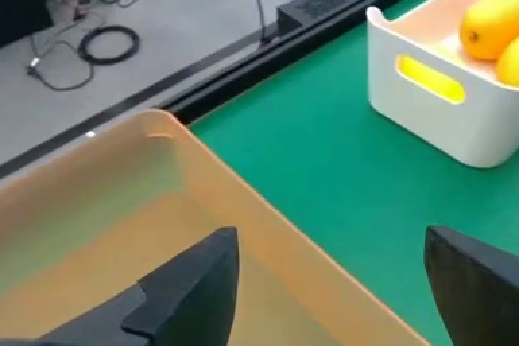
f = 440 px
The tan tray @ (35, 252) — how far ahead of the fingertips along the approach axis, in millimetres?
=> 143
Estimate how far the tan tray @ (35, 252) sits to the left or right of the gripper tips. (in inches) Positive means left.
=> +6.7
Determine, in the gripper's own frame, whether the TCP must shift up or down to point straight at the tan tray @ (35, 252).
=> down
